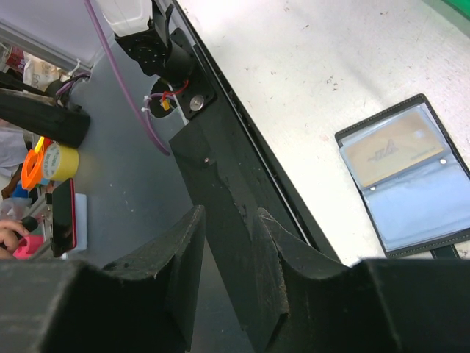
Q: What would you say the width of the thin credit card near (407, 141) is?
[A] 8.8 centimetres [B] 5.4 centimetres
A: [B] 5.4 centimetres
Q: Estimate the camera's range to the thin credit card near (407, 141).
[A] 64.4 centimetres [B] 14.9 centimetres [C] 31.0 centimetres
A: [C] 31.0 centimetres
